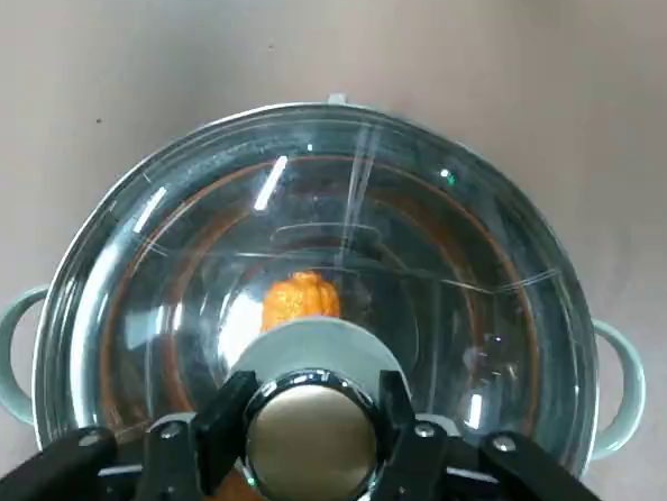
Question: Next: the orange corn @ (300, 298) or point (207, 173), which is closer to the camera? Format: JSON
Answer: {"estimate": "point (207, 173)"}

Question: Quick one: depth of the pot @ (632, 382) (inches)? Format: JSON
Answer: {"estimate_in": 7.8}

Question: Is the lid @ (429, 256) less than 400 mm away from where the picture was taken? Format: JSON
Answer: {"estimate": true}

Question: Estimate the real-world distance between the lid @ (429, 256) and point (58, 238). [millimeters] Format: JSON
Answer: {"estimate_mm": 271}

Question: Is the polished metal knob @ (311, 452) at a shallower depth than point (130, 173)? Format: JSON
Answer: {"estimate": true}

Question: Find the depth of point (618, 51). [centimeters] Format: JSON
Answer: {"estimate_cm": 32.3}

